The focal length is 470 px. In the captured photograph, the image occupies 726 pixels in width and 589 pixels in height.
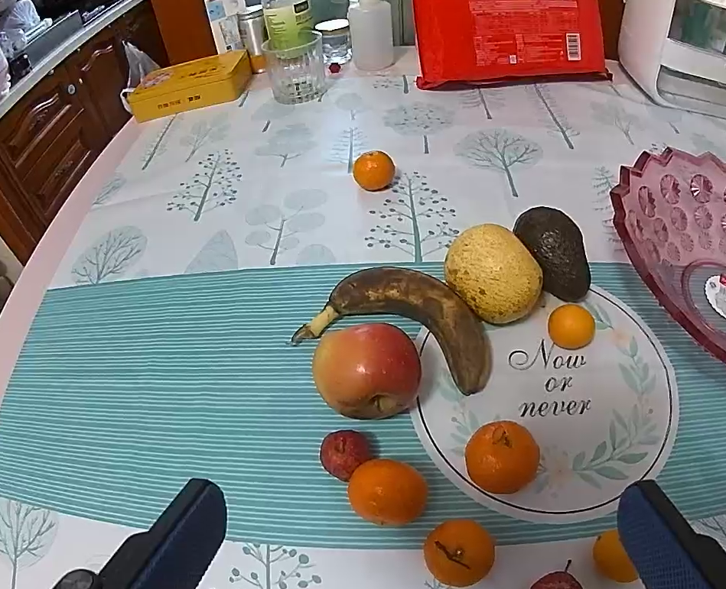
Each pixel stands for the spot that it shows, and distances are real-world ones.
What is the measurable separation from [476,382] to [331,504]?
12.5 centimetres

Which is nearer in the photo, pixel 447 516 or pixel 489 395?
pixel 447 516

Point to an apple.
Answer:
[366,370]

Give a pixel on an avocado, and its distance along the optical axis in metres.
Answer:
(555,252), 0.333 metres

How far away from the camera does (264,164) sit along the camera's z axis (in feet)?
1.706

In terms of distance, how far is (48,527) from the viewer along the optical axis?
278mm

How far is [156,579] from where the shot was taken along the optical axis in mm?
72

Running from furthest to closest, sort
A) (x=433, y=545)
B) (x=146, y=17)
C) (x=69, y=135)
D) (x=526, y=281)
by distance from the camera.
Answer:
1. (x=146, y=17)
2. (x=69, y=135)
3. (x=526, y=281)
4. (x=433, y=545)

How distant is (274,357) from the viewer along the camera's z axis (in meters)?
0.352

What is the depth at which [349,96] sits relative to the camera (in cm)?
60.8

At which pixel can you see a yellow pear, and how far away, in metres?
[494, 271], 0.304 metres

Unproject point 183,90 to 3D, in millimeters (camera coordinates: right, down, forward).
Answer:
(-277, -315, 635)

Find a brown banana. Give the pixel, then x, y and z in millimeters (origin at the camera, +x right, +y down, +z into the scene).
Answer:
(420, 312), at (41, 13, 337)

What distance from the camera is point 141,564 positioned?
0.235 feet

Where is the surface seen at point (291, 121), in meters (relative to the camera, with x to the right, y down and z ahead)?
(-0.097, -0.227, 0.581)

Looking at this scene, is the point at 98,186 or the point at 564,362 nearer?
the point at 564,362

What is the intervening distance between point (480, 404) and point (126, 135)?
2.152 ft

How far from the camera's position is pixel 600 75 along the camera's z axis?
0.623 m

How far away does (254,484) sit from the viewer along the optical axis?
0.290 meters

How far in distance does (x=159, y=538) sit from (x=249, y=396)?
258mm

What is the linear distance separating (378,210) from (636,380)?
0.275m

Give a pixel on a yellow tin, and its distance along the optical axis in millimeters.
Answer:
[190, 84], 631 millimeters

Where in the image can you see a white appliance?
(711, 33)
